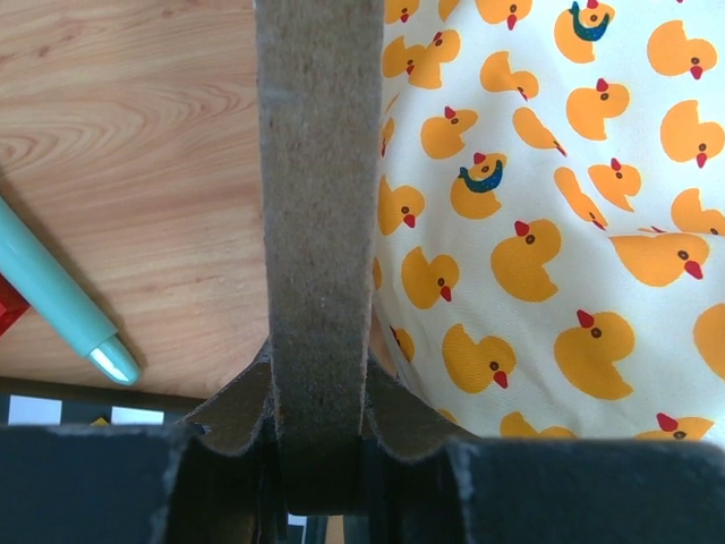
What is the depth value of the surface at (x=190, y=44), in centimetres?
The distance between the lens and the surface at (x=190, y=44) is 35.5 centimetres.
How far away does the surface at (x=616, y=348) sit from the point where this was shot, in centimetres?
Relative to the camera, the surface at (x=616, y=348) sits at a depth of 19.3 centimetres.
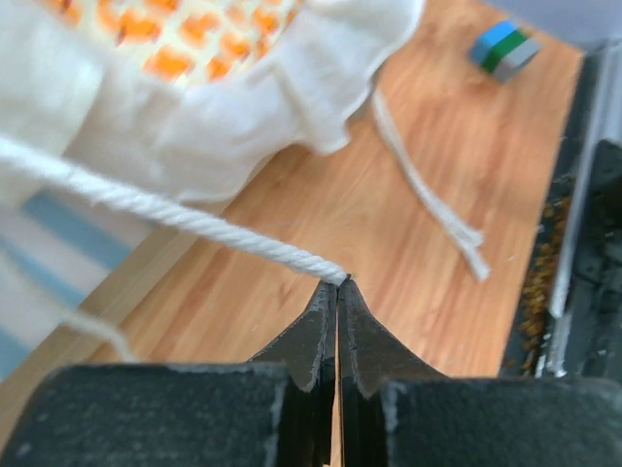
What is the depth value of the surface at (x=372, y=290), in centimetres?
The distance between the lens and the surface at (x=372, y=290) is 38.1 centimetres.
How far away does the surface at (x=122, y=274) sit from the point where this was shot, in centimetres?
Relative to the camera, the surface at (x=122, y=274) sits at a depth of 23.8 centimetres.
